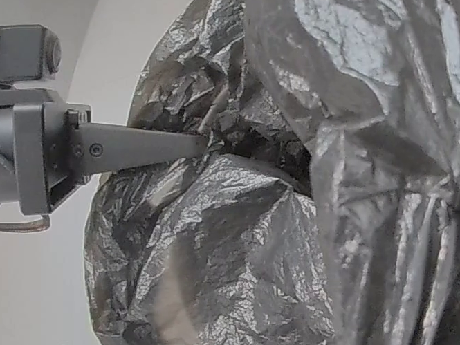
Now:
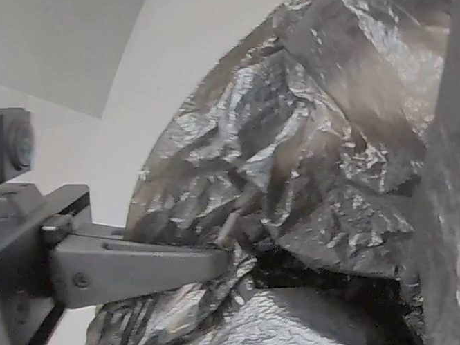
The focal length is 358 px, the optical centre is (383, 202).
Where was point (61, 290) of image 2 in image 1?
[79, 158]
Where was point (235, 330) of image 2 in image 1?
[203, 180]
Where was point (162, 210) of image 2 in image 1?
[159, 101]
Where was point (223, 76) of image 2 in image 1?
[203, 3]
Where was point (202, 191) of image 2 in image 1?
[187, 87]
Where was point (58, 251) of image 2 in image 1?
[79, 128]
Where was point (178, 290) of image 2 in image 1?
[168, 165]
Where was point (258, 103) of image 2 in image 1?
[224, 17]
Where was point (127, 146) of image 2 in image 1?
hidden
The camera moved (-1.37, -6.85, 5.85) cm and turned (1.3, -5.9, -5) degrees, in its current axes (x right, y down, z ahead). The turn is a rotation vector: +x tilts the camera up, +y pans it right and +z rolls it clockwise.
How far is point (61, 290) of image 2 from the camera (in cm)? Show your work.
In image 1: (79, 158)
Lens distortion: too large to triangulate
Depth by eye: about 11.3 cm
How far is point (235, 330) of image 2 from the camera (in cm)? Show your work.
In image 1: (203, 180)
Lens distortion: too large to triangulate
Depth by eye: about 13.8 cm
